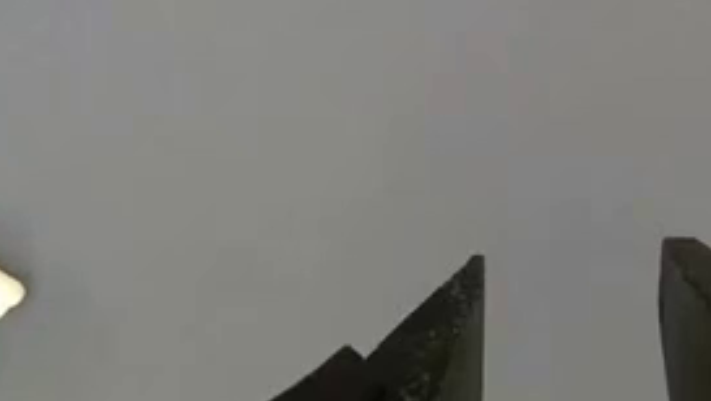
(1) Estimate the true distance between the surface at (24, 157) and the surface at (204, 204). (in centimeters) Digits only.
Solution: 4.0
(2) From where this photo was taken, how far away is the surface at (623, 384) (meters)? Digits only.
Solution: 0.179
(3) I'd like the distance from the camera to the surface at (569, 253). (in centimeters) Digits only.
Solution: 17.9
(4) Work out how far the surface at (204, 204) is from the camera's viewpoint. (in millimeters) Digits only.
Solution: 187
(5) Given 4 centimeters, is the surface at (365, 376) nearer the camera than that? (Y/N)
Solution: N
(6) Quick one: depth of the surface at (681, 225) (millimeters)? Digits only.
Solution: 176
